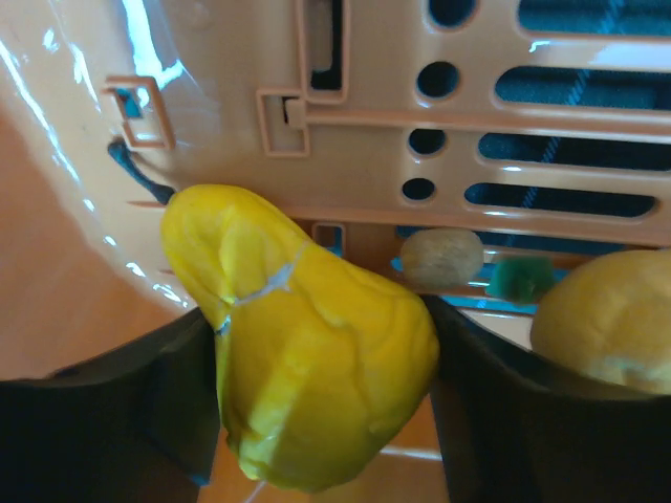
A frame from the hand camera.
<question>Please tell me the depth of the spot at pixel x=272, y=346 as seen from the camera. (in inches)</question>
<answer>4.1 inches</answer>
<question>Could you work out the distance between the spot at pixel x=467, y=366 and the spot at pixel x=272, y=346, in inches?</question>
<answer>1.9 inches</answer>
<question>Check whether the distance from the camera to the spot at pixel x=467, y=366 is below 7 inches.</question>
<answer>yes</answer>
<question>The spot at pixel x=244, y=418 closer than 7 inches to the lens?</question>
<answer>yes</answer>
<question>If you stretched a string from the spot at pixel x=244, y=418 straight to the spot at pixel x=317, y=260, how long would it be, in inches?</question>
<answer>1.7 inches</answer>
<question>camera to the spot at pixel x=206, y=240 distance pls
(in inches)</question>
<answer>4.2 inches</answer>
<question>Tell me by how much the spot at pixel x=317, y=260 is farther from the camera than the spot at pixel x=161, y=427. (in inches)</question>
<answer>1.1 inches</answer>
